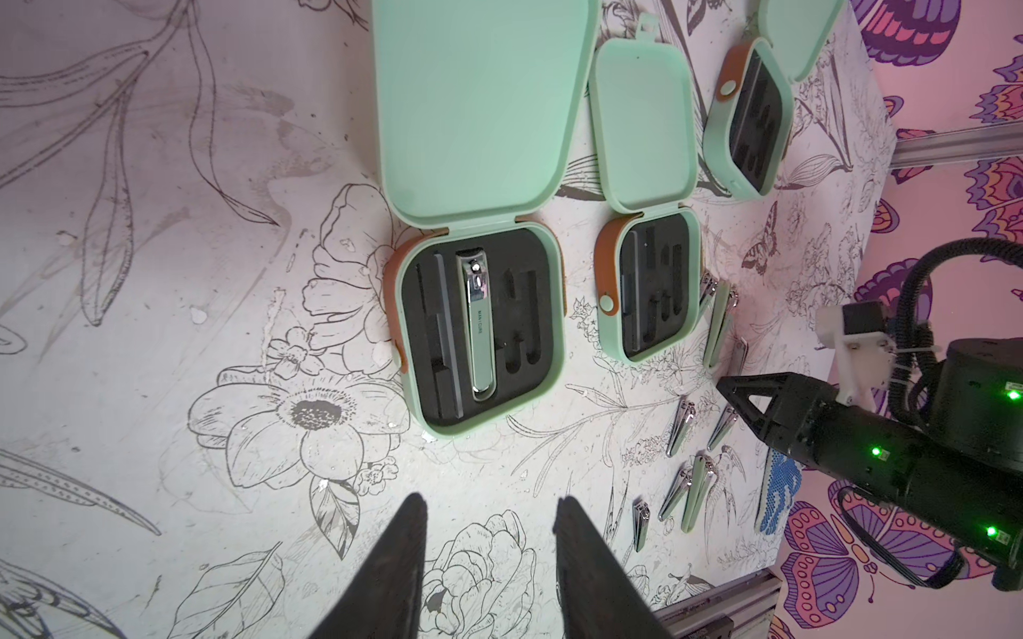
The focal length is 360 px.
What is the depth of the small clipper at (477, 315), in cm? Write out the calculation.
Actual size ≈ 8.4 cm
Endpoints: (471, 251), (486, 398)
Size in the image = √((486 − 471)² + (398 − 251)²) = 148 px
Distance = focal length × actual size / size in the image = 360 × 8.4 / 148 = 20.4 cm
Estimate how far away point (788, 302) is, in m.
0.47
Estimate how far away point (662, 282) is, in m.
0.30
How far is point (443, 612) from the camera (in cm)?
24.4
